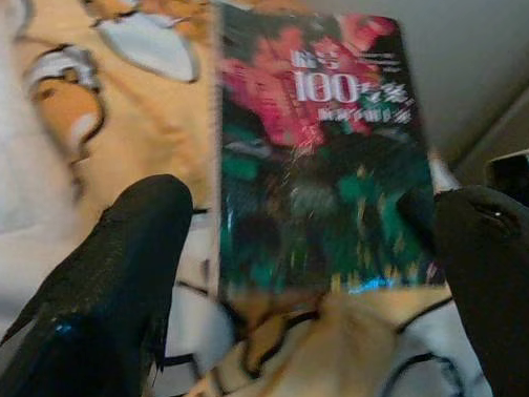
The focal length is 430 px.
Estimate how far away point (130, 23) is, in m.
0.496
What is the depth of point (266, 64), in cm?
28.4
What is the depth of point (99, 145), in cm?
32.4
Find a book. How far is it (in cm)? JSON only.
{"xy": [322, 144], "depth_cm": 27.0}
